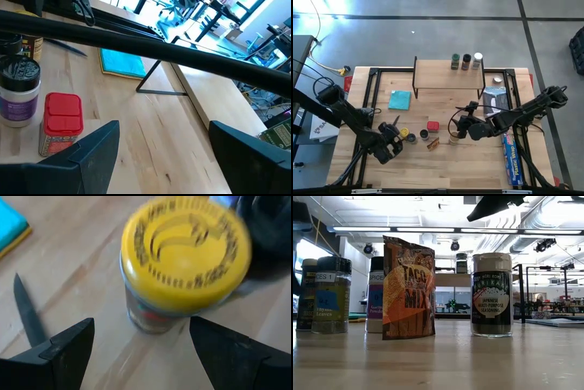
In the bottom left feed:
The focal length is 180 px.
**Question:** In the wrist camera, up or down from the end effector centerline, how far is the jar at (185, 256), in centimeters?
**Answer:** up: 4.6

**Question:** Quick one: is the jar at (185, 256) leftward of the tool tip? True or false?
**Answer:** false

